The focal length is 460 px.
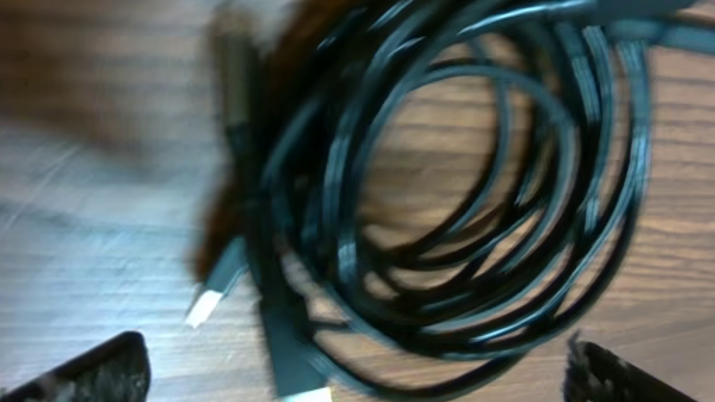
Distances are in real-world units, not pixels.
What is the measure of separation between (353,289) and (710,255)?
0.786 feet

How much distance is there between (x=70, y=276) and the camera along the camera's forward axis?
12.1cm

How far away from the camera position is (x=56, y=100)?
9.9 centimetres

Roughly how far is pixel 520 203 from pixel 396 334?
7.0cm

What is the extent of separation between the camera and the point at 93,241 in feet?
0.387

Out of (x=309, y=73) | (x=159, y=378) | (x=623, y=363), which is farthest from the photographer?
(x=159, y=378)

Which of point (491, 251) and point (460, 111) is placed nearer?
point (460, 111)

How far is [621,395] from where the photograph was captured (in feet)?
0.247

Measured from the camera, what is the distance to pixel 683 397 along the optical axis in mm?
68

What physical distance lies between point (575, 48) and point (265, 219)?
0.268 ft

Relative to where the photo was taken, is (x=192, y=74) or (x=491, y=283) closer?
(x=192, y=74)

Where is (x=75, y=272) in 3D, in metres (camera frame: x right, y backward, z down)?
(-0.075, -0.120, 0.019)

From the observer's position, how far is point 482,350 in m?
0.133

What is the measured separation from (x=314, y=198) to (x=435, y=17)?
0.045m

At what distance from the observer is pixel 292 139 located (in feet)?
0.320

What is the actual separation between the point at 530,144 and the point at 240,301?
0.108 metres

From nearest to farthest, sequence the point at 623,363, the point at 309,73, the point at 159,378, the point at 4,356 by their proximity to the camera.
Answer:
the point at 623,363
the point at 309,73
the point at 4,356
the point at 159,378

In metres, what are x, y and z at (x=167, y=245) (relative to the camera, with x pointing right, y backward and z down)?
(-0.052, -0.126, 0.012)

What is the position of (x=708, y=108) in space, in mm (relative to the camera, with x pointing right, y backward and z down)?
(142, -180, -37)

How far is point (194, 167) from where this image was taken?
117mm

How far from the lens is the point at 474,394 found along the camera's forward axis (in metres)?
0.233

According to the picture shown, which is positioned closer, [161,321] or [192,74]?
[192,74]

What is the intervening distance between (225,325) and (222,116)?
0.234 feet
